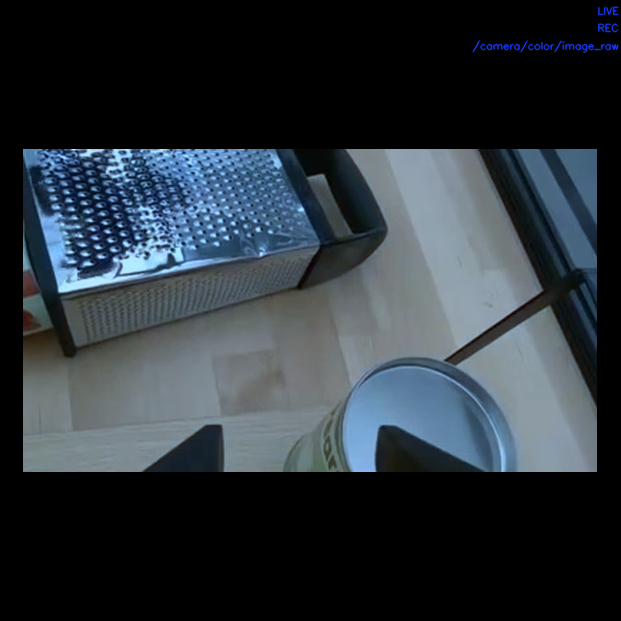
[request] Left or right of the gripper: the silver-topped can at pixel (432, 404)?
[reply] Right.
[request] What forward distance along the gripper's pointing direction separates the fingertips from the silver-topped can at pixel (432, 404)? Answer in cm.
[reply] Approx. 6cm.
